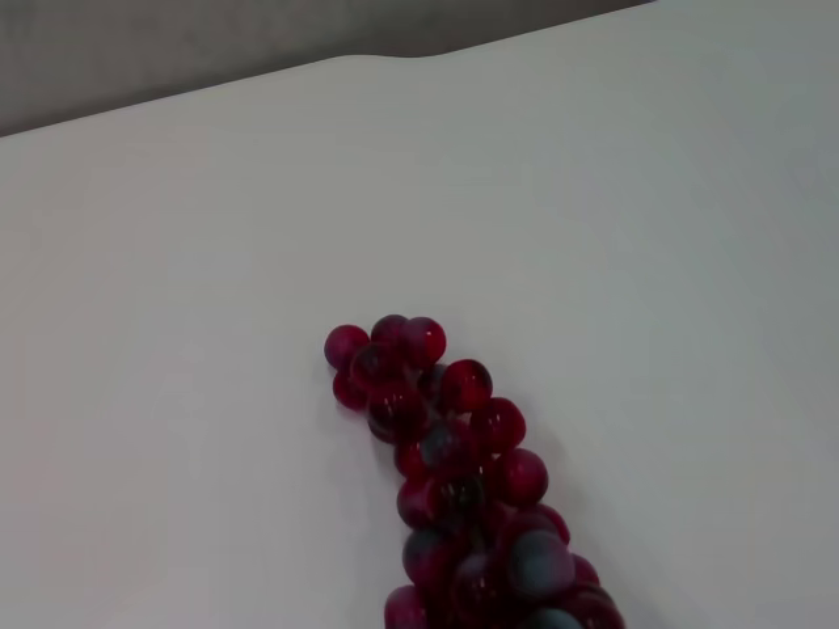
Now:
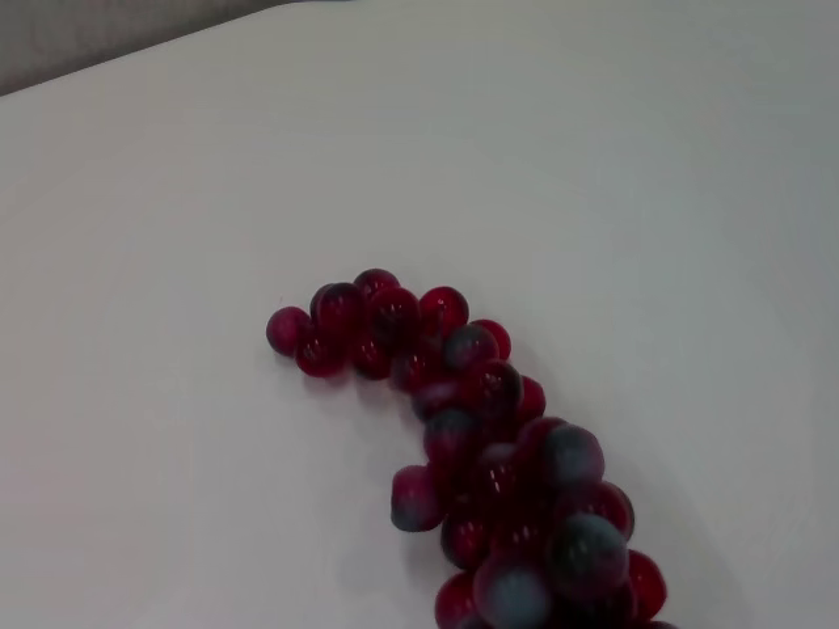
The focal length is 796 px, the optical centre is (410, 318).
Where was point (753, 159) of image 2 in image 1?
[795, 241]
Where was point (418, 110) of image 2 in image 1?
[469, 167]
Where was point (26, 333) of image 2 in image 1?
[75, 355]
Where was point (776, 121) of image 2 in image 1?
[819, 206]
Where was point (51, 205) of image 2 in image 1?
[106, 230]
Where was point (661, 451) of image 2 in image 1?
[698, 524]
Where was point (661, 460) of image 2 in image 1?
[698, 533]
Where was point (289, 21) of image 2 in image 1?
[346, 70]
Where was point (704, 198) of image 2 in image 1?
[747, 276]
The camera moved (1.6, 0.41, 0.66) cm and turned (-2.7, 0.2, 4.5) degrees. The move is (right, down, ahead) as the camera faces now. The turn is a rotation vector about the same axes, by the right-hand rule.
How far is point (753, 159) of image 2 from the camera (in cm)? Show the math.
Same point in image 1: (795, 241)
Lens distortion: small
With the camera's turn undone = (795, 241) rotated by (2.7, -0.2, -4.5) degrees = (785, 173)
Disparity in x = 785 − 753 = 32 px
Pixels from centre = 785 − 410 = 375 px
Depth = (focal length × move right − pixels from centre × move ahead) ÷ disparity = (796 × 1.6 − 375 × 0.66) ÷ 32 = (1273.6 − 247.5) ÷ 32 = 1026.1 ÷ 32 = 32.1 cm
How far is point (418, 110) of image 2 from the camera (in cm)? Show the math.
Same point in image 1: (469, 167)
Lens distortion: small
With the camera's turn undone = (469, 167) rotated by (2.7, -0.2, -4.5) degrees = (453, 124)
Disparity in x = 453 − 418 = 35 px
Pixels from centre = 453 − 410 = 43 px
Depth = (focal length × move right − pixels from centre × move ahead) ÷ disparity = (796 × 1.6 − 43 × 0.66) ÷ 35 = (1273.6 − 28.38) ÷ 35 = 1245.22 ÷ 35 = 35.6 cm
